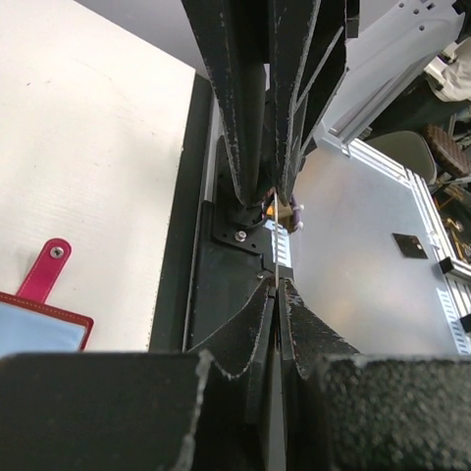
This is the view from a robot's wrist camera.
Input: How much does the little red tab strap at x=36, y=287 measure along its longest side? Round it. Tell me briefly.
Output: around 5 cm
